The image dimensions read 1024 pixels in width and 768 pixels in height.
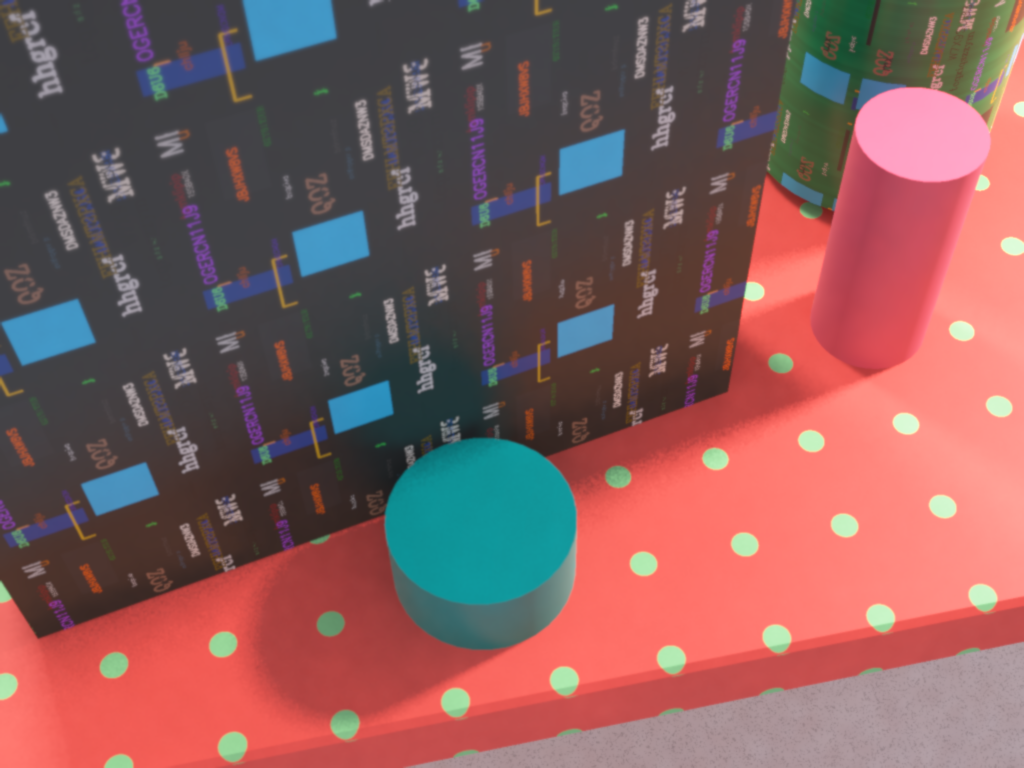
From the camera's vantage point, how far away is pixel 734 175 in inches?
14.21

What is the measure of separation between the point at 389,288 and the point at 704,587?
0.13m

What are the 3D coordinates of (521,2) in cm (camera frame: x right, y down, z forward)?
(0.2, -7.7, 29.0)

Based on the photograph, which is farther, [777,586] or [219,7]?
[777,586]

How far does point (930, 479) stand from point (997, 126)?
0.508 feet

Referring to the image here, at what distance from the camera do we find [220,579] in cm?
40.9

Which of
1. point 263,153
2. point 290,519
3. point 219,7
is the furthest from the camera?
point 290,519

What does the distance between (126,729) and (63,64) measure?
195mm

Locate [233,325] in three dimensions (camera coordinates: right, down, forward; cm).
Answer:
(-6.4, -1.3, 33.1)

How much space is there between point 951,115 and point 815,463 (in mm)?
107

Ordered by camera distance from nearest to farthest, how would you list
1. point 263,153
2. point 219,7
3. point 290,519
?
point 219,7 < point 263,153 < point 290,519

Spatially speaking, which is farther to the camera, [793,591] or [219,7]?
[793,591]

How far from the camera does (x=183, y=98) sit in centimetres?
27.5

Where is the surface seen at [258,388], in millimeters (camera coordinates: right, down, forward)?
(-62, 1, 352)

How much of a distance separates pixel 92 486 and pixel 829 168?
253 millimetres

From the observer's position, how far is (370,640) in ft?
1.30

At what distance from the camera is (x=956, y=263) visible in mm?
472

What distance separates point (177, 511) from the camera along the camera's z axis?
37.8 centimetres

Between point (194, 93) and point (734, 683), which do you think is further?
point (734, 683)

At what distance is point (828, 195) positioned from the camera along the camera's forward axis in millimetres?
475

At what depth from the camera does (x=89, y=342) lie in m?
0.32

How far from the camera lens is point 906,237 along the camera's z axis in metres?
0.40

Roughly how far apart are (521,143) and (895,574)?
0.17m
